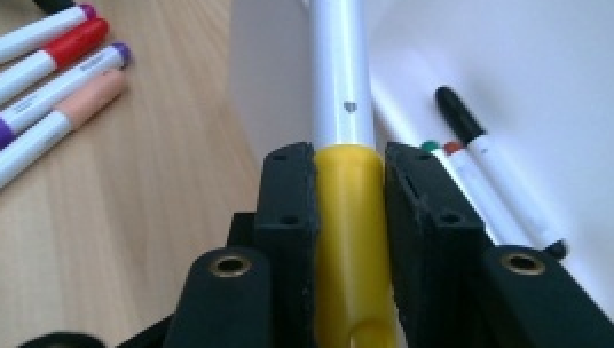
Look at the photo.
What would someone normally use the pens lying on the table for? They are normally used for drawing, colouring or writing.
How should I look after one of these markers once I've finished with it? Push the cap on firmly.
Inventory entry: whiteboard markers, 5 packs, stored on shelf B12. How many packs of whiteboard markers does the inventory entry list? The entry lists 5 packs of whiteboard markers.
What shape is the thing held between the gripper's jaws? It is a long, slim cylinder.
Range to the spot at pixel (612, 305) in cm? Return JSON. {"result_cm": 28.6}
